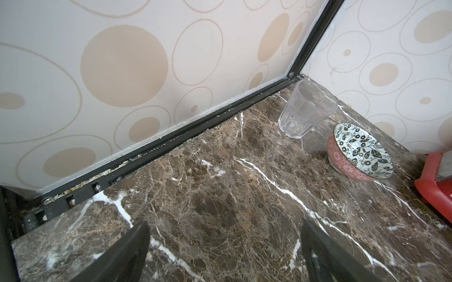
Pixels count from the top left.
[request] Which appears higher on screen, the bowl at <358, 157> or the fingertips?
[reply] The bowl at <358, 157>.
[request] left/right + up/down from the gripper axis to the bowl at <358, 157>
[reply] 11.3 inches to the right / 3.6 inches down.
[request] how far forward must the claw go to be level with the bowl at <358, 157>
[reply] 8.8 inches.
